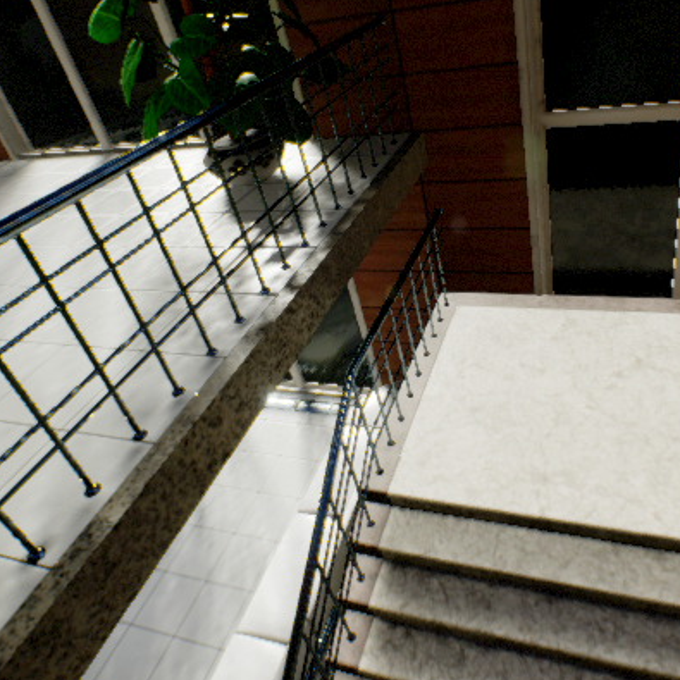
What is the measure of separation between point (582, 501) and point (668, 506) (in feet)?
1.69

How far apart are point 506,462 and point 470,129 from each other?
2.72 metres

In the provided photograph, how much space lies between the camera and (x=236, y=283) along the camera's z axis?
3242 mm

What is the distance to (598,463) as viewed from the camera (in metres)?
3.70

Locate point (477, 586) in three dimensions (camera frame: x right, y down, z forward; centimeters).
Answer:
(91, 156, 371)

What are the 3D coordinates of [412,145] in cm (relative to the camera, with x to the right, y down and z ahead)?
(61, -165, 442)

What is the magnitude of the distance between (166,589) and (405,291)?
12.3ft

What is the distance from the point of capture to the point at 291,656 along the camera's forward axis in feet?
10.5

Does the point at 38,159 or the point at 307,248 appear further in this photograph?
the point at 38,159

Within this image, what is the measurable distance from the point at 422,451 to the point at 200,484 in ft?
6.93

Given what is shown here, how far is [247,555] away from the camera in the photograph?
6.10 meters

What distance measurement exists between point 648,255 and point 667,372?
4.05 feet

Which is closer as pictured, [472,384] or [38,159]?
[472,384]

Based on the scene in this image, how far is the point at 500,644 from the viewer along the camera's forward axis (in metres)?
3.59

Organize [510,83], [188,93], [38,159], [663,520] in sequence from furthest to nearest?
[38,159]
[510,83]
[188,93]
[663,520]

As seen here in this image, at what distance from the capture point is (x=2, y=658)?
1.84 m

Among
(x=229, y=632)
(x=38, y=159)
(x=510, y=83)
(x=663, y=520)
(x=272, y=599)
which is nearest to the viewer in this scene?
(x=663, y=520)

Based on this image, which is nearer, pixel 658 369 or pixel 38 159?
pixel 658 369

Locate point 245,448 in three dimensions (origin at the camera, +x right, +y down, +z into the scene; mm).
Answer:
(-1098, 1264, 7271)

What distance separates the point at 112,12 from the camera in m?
3.64

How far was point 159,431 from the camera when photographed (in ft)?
7.93

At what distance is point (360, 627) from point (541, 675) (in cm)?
117

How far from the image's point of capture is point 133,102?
233 inches
